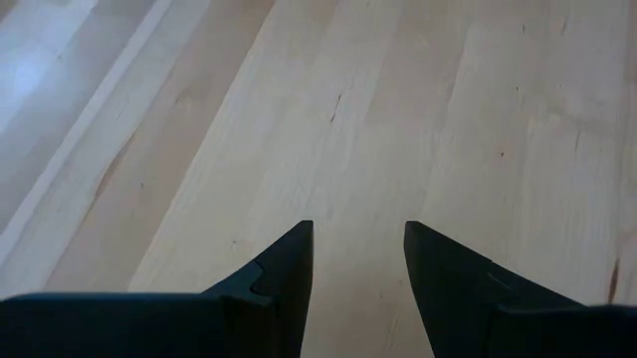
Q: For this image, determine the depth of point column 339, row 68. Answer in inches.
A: 8.4 in
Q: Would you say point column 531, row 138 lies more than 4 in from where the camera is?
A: Yes
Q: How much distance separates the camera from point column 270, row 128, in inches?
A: 8.0 in
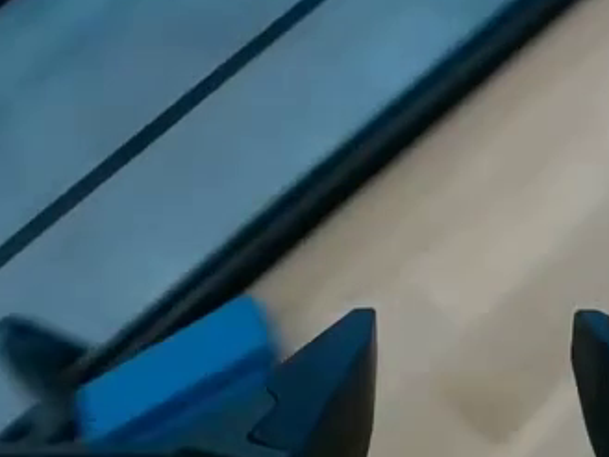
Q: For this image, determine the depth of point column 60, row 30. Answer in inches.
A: 86.7 in
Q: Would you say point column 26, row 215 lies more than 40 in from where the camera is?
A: Yes
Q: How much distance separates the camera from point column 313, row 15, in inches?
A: 69.8 in
